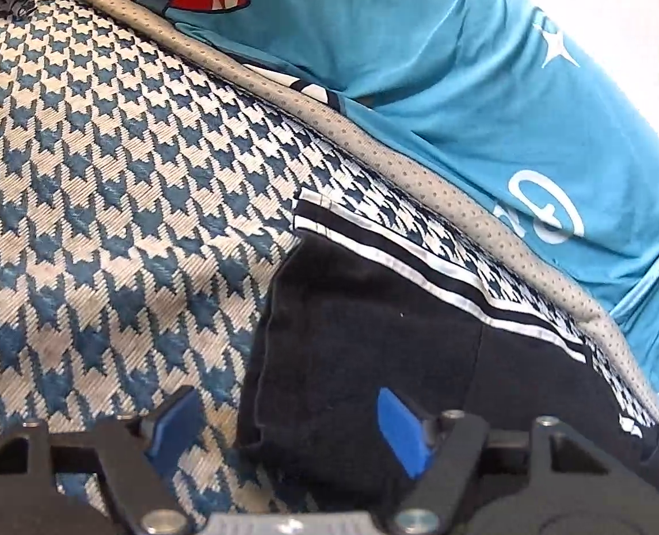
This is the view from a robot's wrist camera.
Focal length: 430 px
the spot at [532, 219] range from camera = 32.5 cm
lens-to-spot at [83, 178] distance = 17.6 cm
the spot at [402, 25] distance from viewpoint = 28.0 cm
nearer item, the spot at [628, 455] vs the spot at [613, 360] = the spot at [628, 455]
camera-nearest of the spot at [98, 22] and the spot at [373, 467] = the spot at [373, 467]
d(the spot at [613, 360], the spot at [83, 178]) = 43.0 cm
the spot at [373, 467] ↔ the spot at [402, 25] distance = 28.9 cm
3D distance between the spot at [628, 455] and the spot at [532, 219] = 21.5 cm
